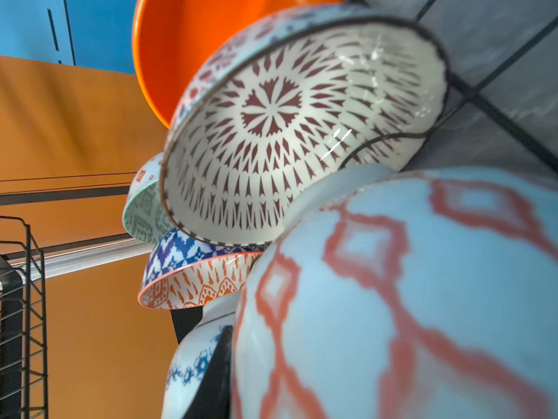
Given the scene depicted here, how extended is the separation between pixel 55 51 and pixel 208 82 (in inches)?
9.43

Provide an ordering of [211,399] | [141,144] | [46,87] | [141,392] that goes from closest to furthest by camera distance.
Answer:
[211,399] < [46,87] < [141,144] < [141,392]

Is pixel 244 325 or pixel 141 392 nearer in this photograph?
pixel 244 325

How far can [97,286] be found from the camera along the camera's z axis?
0.63 meters

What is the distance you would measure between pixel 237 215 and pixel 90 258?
0.73 metres

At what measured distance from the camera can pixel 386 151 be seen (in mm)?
124

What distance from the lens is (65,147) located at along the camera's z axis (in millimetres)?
275

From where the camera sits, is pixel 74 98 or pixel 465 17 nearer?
pixel 465 17

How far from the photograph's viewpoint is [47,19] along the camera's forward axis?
161mm

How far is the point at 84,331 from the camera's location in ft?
1.90

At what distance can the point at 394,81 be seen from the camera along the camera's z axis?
9.9 cm

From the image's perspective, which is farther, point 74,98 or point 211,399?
point 74,98

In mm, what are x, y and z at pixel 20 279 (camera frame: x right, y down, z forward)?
(-309, 79, 246)

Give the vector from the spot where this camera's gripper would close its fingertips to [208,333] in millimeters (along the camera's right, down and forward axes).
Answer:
(-31, 22, 45)

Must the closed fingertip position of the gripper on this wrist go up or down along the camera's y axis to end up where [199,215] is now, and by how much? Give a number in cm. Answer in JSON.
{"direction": "up", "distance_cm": 4.5}

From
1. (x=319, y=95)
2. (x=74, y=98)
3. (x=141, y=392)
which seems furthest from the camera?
(x=141, y=392)

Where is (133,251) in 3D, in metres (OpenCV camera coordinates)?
(-0.469, 0.126, 0.704)

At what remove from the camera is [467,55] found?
10.9cm

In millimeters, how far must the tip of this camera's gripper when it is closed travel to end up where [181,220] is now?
53

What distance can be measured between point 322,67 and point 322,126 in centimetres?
3.4

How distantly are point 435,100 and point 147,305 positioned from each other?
210mm

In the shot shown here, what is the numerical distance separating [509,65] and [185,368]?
19.6 centimetres

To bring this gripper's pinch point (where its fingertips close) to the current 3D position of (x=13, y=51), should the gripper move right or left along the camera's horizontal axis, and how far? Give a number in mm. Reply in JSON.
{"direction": "left", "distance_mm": 210}

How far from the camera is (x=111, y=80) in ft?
0.74

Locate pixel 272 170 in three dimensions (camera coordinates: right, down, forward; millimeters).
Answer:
(-5, -23, 148)

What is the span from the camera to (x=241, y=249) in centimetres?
14.2

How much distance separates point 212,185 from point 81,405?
762 mm
